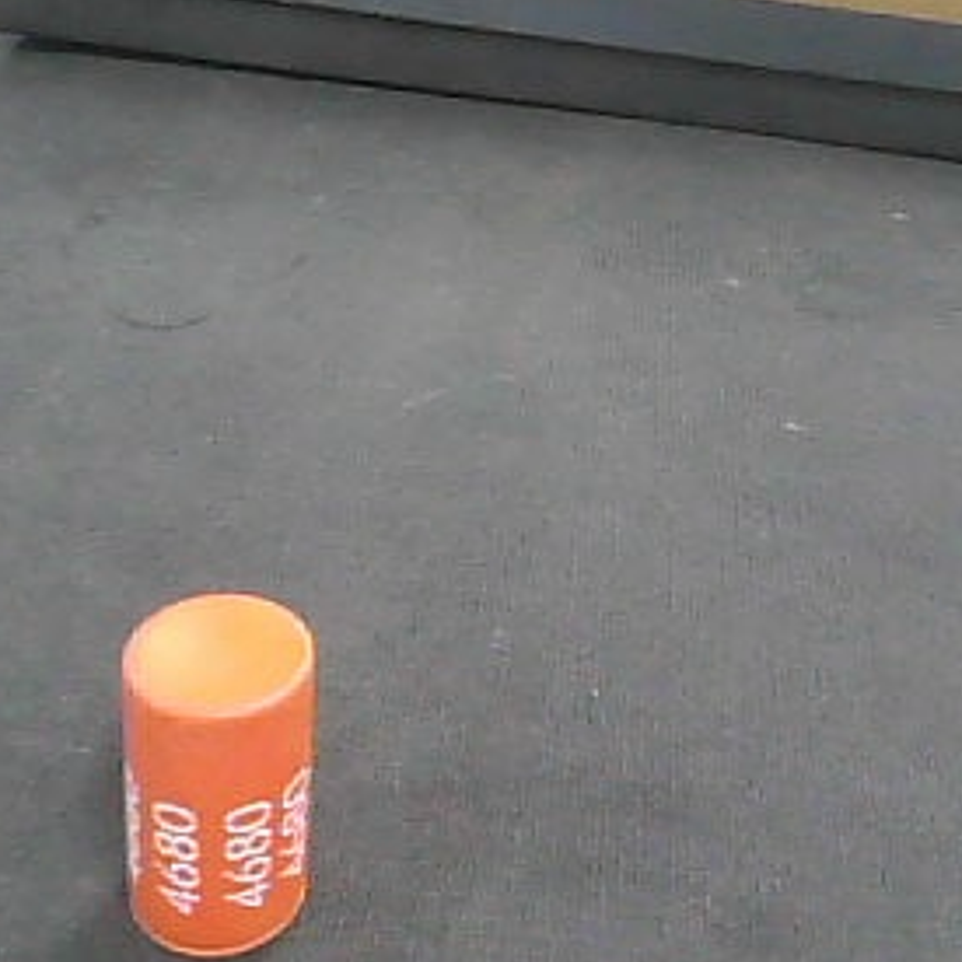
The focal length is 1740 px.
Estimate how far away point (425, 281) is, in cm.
74.2
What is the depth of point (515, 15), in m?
0.890
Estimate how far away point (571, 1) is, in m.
0.885
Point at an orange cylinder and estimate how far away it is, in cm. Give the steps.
Position in the image: (222, 774)
Edge pixels: (220, 592), (220, 956)
Span in the image = 956 - 592 = 364 px
Actual span ≈ 8.8 cm
Depth = focal length × actual span / span in the image = 1740 × 8.8 / 364 = 42.1 cm
